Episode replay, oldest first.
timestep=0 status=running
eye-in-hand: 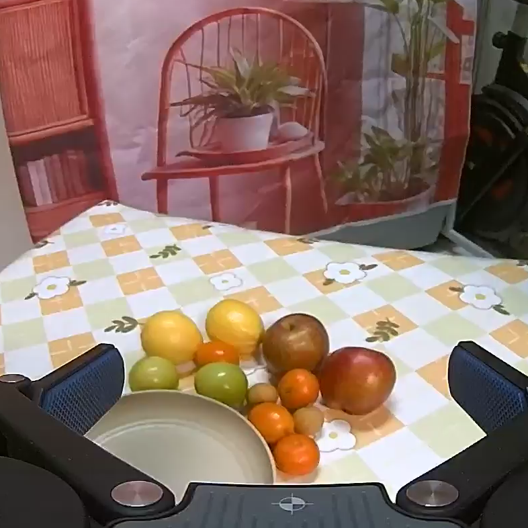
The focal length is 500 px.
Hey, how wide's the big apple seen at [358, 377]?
Side to side, the width of the big apple seen at [358, 377] is about 7 cm.
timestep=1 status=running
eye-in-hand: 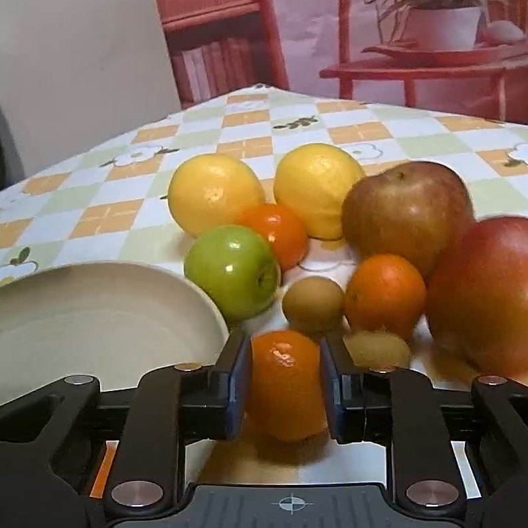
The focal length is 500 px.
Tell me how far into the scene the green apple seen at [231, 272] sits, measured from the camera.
The range from the camera to the green apple seen at [231, 272] is 23 cm.
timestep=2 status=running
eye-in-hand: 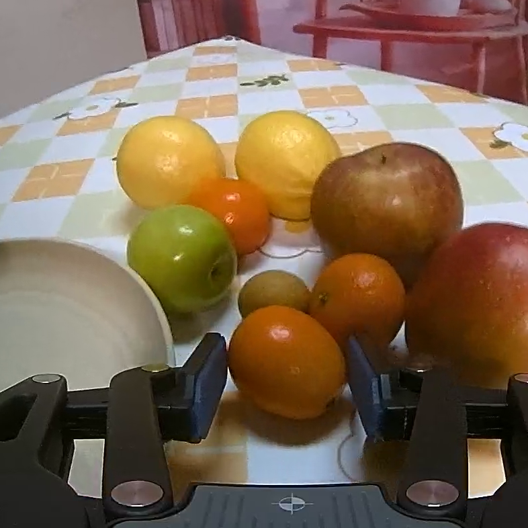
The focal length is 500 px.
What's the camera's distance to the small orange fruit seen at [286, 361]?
The small orange fruit seen at [286, 361] lies at roughly 13 cm from the camera.
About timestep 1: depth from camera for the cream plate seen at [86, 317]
Seen from the camera, the cream plate seen at [86, 317] lies at a depth of 25 cm.
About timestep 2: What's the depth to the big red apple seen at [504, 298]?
The big red apple seen at [504, 298] is at a depth of 13 cm.
